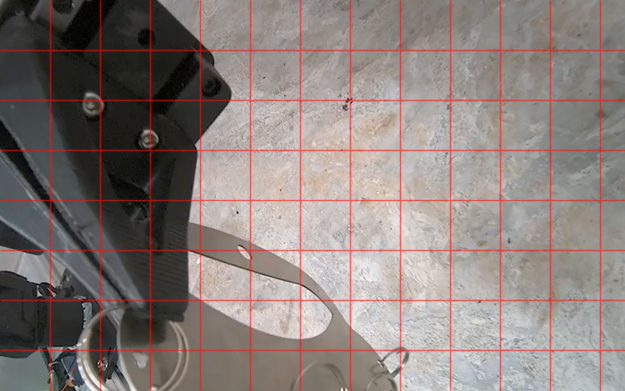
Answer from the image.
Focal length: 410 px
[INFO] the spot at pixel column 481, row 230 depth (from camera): 0.281 meters
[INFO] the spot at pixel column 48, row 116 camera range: 0.099 meters
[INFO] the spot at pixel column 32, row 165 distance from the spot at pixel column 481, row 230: 0.260 meters
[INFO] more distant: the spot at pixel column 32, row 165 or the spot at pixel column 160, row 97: the spot at pixel column 160, row 97
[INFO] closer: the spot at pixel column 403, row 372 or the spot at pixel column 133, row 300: the spot at pixel column 133, row 300
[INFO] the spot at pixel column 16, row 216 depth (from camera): 0.101 meters
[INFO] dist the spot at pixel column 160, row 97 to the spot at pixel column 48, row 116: 0.055 meters
